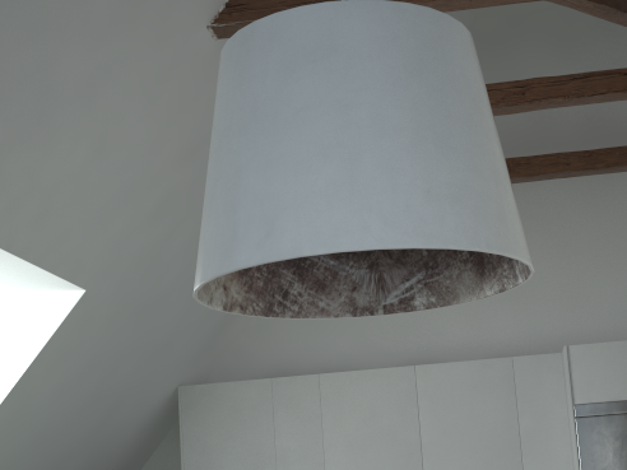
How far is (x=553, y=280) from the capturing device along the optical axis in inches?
288

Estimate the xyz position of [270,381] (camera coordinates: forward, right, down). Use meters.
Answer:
(7.02, -0.27, 0.91)

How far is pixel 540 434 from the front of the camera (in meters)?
6.65

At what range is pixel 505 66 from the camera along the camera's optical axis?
7710 mm

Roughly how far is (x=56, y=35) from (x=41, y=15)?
0.14 metres

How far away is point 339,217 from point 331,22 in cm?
40

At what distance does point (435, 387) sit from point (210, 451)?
4.75 ft

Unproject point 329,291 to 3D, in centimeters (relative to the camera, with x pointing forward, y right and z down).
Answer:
(265, 4, 13)

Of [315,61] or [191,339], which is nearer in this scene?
[315,61]

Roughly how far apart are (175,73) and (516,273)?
2647 mm

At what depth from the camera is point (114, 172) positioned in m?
4.79

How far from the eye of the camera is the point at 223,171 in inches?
86.8

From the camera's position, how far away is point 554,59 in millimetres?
7660

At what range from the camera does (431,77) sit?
2.16 metres

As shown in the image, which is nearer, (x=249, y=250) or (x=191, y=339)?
(x=249, y=250)

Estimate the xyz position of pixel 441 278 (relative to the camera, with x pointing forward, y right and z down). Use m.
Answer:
(2.60, 0.30, 0.10)

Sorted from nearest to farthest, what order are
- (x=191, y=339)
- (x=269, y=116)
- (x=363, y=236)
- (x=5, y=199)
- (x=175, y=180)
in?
(x=363, y=236)
(x=269, y=116)
(x=5, y=199)
(x=175, y=180)
(x=191, y=339)

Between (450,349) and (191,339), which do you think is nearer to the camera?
(191,339)

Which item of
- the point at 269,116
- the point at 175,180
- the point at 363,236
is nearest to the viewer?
the point at 363,236

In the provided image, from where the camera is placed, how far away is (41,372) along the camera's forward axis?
17.5 ft

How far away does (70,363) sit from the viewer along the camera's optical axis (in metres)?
5.55

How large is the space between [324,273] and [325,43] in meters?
0.67

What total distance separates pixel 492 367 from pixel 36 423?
2725 mm
